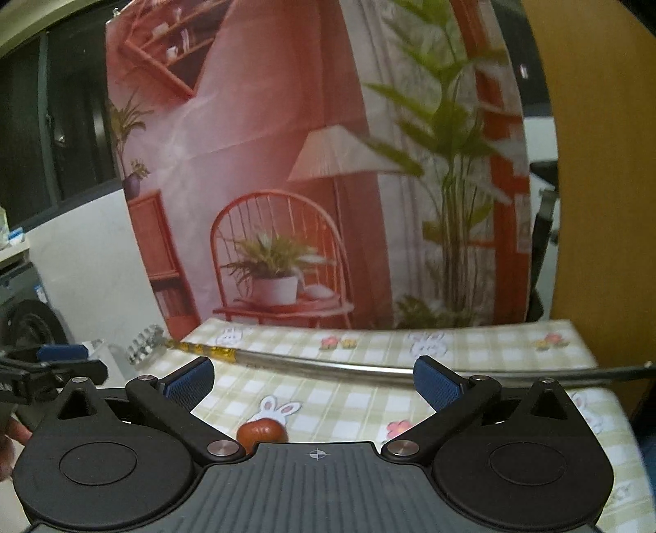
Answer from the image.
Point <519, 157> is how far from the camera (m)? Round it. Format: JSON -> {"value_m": 0.56}
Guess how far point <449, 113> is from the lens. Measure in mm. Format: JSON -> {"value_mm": 577}
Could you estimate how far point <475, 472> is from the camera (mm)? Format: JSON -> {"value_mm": 43}
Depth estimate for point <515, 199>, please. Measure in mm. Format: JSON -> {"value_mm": 606}
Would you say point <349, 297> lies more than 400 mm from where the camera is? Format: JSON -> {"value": true}
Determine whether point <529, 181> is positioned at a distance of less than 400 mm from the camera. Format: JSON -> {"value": false}
